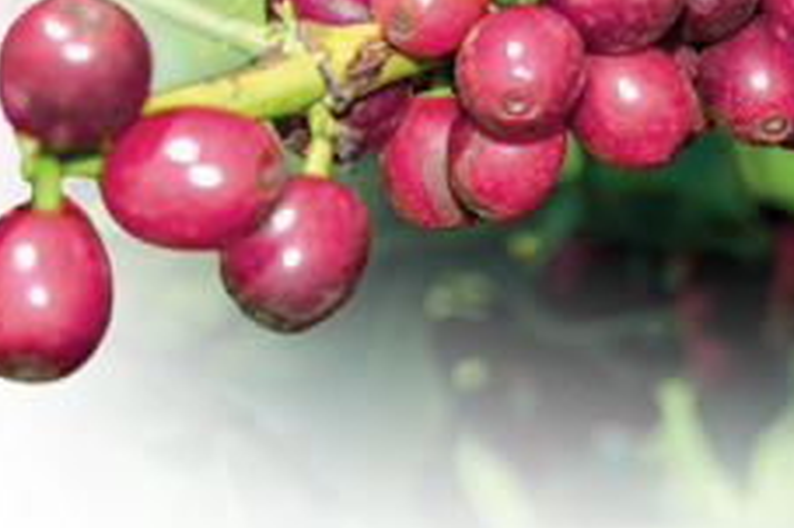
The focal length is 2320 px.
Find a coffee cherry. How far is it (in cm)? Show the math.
Location: (33, 295)
Edges: (12, 382), (64, 197)
Apparent size = sqrt((64 - 12)**2 + (382 - 197)**2) = 192 px
True size ~ 1.7 cm
Distance from the camera = focal length * true size / apparent size = 2320 * 1.7 / 192 = 20.5 cm
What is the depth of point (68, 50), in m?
0.20
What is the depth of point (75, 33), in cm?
19.8
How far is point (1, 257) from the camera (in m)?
0.20
